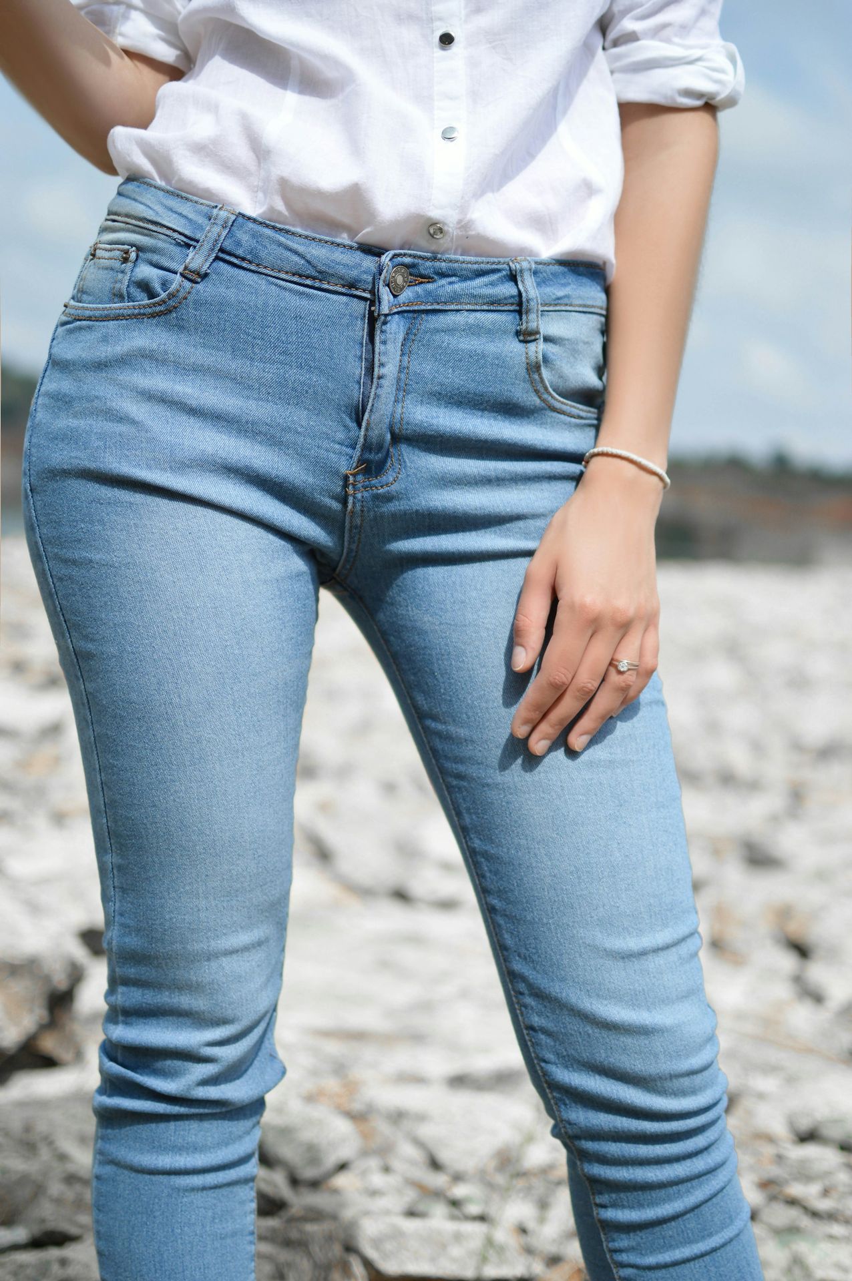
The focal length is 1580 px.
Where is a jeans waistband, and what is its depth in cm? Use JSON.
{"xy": [364, 261], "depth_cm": 100.9}
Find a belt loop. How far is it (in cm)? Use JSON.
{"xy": [527, 299], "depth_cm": 101.5}
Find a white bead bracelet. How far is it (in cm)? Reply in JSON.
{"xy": [631, 460], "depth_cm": 104.6}
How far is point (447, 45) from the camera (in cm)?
102.3
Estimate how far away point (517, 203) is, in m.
1.03
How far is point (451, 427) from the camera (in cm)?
100.6
